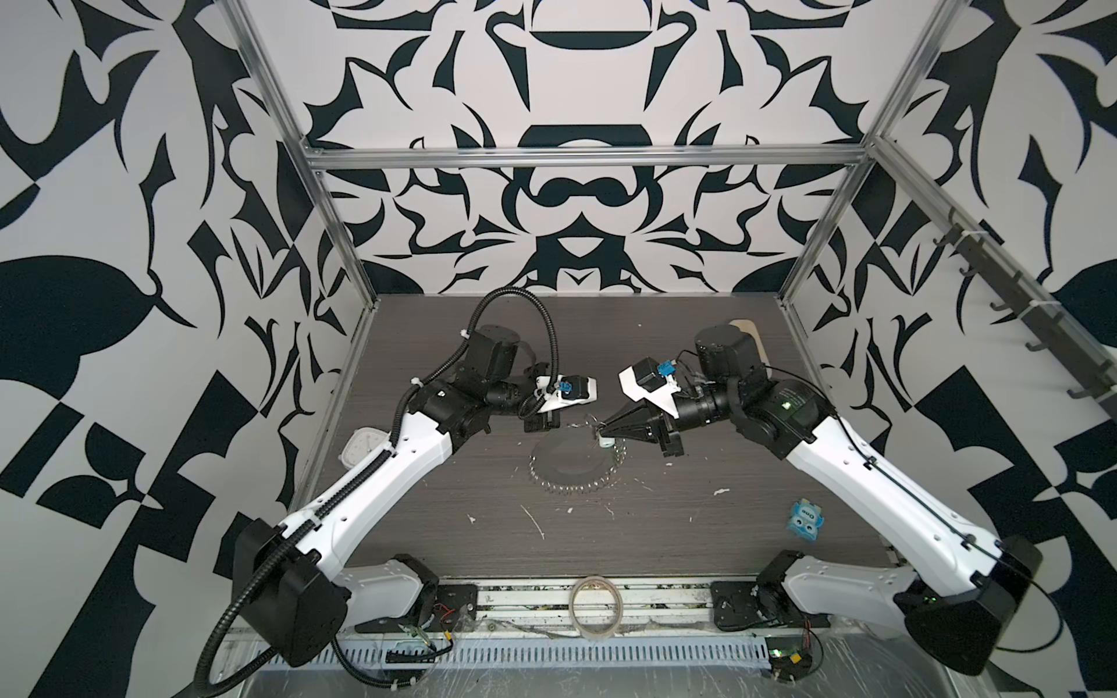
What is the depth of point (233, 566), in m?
0.415
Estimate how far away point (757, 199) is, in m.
1.048
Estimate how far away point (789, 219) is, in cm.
109.2
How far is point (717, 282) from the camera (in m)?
1.248
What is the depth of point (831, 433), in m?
0.478
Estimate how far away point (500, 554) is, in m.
0.814
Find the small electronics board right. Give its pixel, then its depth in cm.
(783, 652), 73.1 cm
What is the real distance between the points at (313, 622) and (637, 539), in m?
0.570
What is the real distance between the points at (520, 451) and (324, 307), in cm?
58.8
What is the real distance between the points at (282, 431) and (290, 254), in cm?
36.7
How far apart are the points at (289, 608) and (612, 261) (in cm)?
99.1
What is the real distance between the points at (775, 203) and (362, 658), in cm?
123.8
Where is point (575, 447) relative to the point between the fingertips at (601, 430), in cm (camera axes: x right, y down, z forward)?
-3.5, 2.8, 2.4
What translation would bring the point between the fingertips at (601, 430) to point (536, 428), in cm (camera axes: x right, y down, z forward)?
-9.1, 0.4, 3.7
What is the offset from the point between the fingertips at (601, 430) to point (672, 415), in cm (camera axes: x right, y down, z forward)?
8.5, -3.1, -5.4
